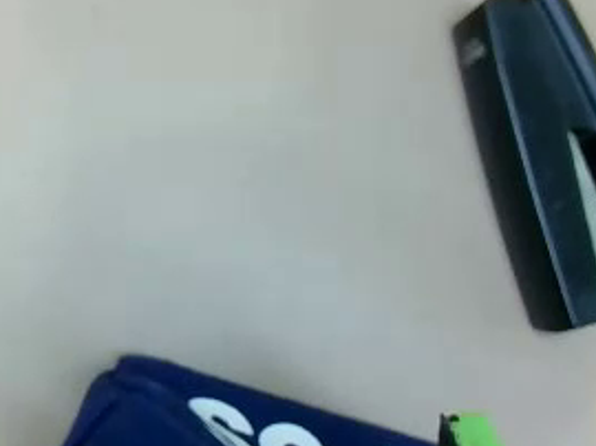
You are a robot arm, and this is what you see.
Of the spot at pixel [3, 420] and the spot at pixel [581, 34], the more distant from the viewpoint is the spot at pixel [581, 34].
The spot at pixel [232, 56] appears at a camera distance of 0.26m.
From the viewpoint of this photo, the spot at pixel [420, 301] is 0.27m away.
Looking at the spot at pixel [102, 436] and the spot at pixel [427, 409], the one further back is the spot at pixel [427, 409].
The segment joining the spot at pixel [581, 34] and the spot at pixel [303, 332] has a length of 0.14m.
